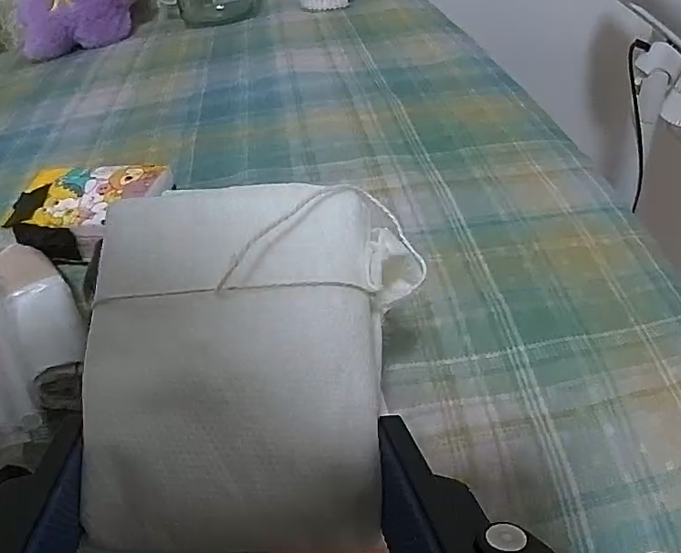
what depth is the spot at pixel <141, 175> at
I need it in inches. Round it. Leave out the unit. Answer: 9
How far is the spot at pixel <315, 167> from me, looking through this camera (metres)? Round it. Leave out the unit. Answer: 0.28
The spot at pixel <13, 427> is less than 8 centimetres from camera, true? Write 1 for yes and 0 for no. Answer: 0
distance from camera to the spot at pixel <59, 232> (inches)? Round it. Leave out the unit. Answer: 9
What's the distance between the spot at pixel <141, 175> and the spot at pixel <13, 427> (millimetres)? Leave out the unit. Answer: 130
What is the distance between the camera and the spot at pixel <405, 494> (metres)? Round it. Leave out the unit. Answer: 0.09
